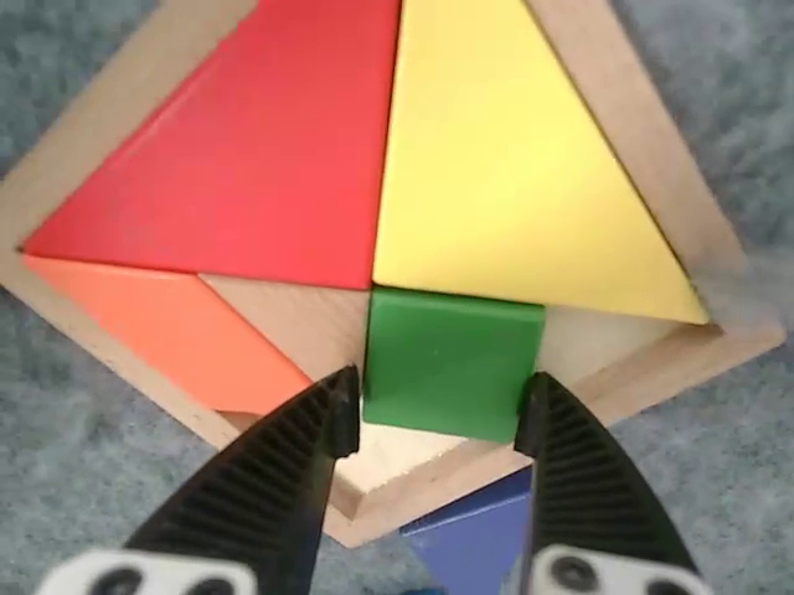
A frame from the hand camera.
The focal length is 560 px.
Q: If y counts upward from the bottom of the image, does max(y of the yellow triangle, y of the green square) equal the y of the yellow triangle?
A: yes
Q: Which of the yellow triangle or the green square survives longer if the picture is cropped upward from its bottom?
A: the yellow triangle
